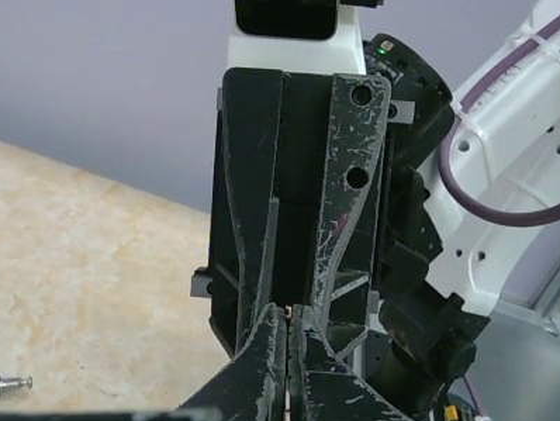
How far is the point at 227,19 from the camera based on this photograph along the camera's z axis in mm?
714

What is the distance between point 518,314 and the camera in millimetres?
803

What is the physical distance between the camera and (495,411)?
0.59 m

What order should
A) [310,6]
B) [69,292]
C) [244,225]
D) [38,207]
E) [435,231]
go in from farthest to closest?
1. [38,207]
2. [69,292]
3. [435,231]
4. [310,6]
5. [244,225]

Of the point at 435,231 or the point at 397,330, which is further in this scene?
the point at 397,330

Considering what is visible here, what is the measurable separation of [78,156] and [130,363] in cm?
42.6

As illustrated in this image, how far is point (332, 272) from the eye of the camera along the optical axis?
17.4 cm

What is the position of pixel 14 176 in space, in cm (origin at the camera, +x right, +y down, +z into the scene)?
(-33.7, -4.2, 70.4)

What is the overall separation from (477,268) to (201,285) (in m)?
0.29

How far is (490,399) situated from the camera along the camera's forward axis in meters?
0.61

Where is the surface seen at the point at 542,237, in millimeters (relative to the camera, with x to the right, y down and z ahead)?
(380, 39, 786)

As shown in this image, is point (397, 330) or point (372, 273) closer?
point (372, 273)

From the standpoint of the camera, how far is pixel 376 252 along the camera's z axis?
22.5cm

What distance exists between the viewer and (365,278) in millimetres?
212

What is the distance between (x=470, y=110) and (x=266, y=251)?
9.73 inches

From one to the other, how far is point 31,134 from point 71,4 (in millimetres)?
200

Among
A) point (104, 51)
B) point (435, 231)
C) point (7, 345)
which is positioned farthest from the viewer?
point (104, 51)

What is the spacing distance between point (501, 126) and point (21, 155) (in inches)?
25.02

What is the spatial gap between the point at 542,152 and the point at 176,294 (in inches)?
15.31

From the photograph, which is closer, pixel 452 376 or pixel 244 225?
pixel 244 225

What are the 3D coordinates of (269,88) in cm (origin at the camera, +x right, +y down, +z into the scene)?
(-0.4, -4.4, 20.4)

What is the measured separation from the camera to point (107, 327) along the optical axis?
525 millimetres

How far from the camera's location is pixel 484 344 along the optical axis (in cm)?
70.7
